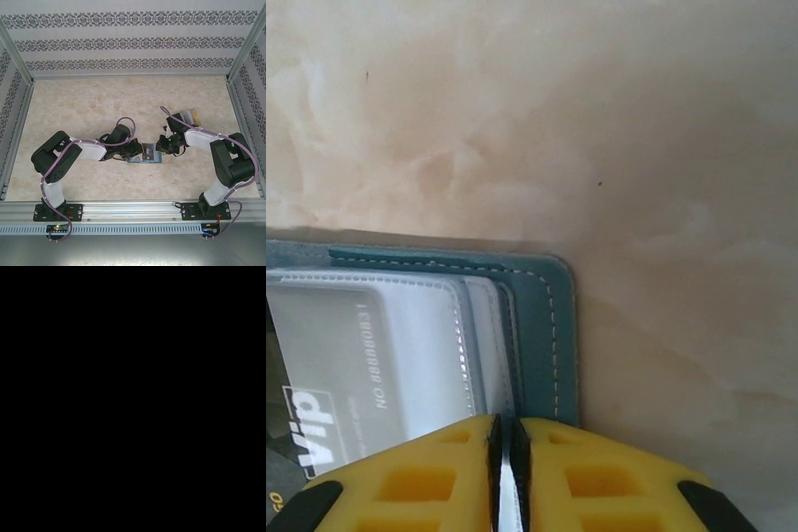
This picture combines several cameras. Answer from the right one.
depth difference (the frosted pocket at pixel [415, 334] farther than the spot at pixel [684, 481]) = 2.7 centimeters
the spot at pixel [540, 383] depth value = 8.7 centimeters
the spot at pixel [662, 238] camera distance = 7.1 centimeters
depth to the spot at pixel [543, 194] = 7.6 centimeters
